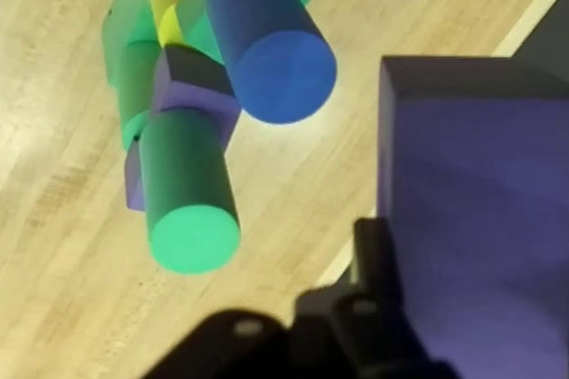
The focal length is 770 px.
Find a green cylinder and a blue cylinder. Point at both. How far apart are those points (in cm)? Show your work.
Green cylinder: pixel (186, 180), depth ~ 31.5 cm
Blue cylinder: pixel (279, 59), depth ~ 26.9 cm
Offset across the image ~ 5.9 cm
Depth offset = 31.5 - 26.9 = 4.6 cm
Straight-line distance = sqrt(offset across the image**2 + depth offset**2) = sqrt(5.9**2 + 4.6**2) = 7.5 cm
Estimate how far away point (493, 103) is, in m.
0.148
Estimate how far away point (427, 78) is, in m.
0.167
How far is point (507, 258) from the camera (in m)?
0.155
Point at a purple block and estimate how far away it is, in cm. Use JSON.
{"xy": [485, 122], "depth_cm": 14.8}
